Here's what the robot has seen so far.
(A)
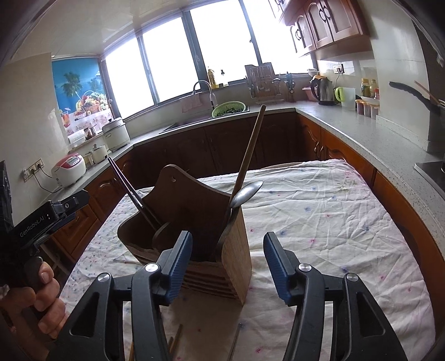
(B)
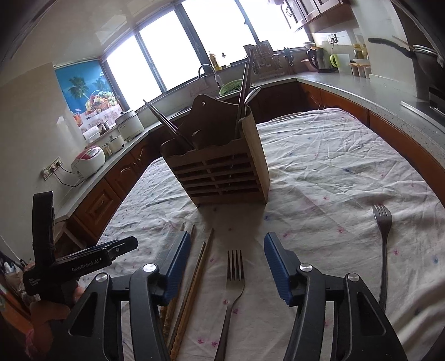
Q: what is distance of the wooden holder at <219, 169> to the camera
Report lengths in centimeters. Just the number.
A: 25.8
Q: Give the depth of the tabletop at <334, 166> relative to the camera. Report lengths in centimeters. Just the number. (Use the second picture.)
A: 27.0
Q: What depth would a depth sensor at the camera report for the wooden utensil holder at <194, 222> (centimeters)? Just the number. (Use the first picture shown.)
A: 19.8
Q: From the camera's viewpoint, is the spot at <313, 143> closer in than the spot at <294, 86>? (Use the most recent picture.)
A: yes
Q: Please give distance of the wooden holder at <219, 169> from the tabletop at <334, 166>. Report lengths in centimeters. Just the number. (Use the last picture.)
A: 20.9
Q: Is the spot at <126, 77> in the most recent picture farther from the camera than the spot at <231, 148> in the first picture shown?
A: yes
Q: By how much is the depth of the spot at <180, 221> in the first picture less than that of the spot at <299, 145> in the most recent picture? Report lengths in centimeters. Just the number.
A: 17.6
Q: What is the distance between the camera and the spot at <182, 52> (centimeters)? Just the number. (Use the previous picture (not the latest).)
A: 149.1
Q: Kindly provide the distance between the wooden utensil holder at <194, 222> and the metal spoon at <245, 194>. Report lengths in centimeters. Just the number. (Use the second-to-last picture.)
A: 8.3
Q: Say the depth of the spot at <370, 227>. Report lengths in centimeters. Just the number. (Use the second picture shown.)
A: 15.9
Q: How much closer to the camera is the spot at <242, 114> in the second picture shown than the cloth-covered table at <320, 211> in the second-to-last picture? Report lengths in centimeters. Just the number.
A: 6.8
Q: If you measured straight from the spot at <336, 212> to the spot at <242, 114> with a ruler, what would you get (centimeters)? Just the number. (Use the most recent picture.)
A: 20.0
